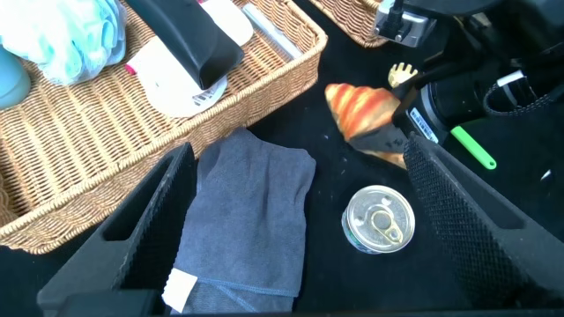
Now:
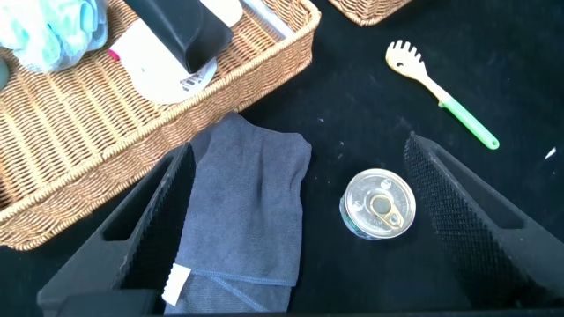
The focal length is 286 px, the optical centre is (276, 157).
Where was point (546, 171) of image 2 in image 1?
[542, 192]
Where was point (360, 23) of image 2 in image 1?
[364, 45]
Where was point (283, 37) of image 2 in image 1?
[291, 57]
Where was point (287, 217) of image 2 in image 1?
[291, 230]
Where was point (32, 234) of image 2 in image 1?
[47, 239]
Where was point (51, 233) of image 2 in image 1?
[64, 238]
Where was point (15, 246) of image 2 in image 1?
[30, 249]
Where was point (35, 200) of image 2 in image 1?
[55, 206]
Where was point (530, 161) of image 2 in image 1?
[526, 182]
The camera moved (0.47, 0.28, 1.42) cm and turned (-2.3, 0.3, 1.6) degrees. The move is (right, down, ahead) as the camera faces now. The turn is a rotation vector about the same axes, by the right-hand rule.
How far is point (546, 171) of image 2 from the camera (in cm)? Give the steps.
Same point in image 1: (542, 192)
Lens distortion: small
Without the rotation = (542, 192) rotated by (2.3, -0.3, -1.6) degrees = (539, 173)
Disparity in x = 539 − 546 = -7 px, too small to triangulate
Depth ≈ 31.6 cm
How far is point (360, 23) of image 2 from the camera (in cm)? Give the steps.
Same point in image 1: (364, 45)
Lens distortion: small
Without the rotation = (364, 45) rotated by (2.3, -0.3, -1.6) degrees = (360, 29)
Disparity in y = 29 − 23 = 6 px, too small to triangulate
Depth ≈ 39.9 cm
